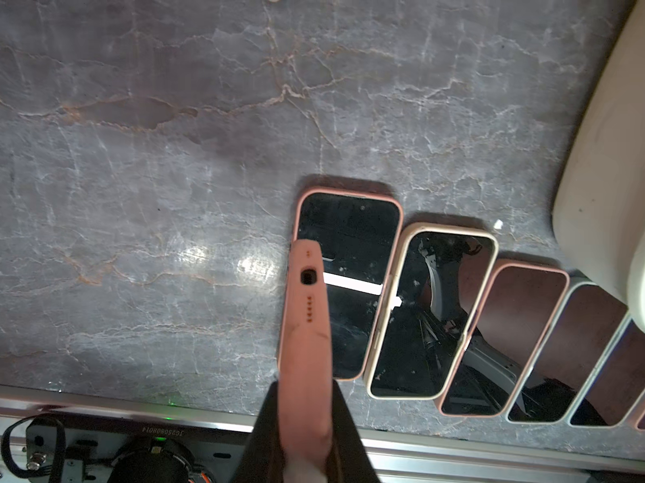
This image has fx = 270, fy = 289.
Input: Can you tell how far the spot at (355, 282) is from the camera? No need to be exact.
Output: Somewhere near 20 centimetres.
Input: depth from camera for the spot at (436, 71)
No need to be exact.
Output: Estimated at 17 centimetres.
Input: Tell me if the spot at (188, 453) is beyond 40 centimetres from the camera. Answer yes or no.
Output: no
Input: What is the direct line distance between the spot at (355, 282) and the spot at (440, 419)? No need to be exact.
Output: I get 19 centimetres.
Input: Estimate how far from the lens the spot at (440, 419) is. No need to be exact.
Output: 29 centimetres from the camera.
Input: distance between the spot at (181, 325) and the spot at (380, 214)? No need to be exact.
Output: About 17 centimetres apart.
